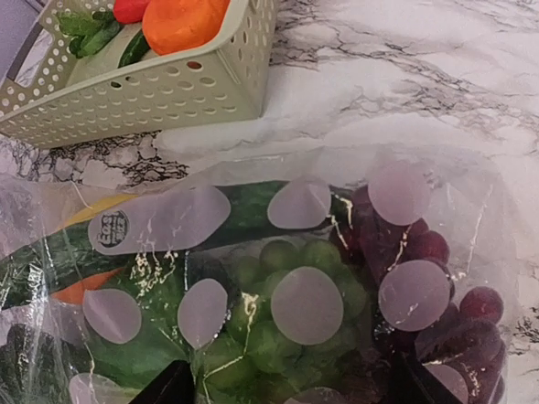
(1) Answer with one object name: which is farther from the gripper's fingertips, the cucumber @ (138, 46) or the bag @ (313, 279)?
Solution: The cucumber.
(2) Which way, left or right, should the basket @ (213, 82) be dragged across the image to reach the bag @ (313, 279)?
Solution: Right.
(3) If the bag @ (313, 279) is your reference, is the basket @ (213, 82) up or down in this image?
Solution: Up.
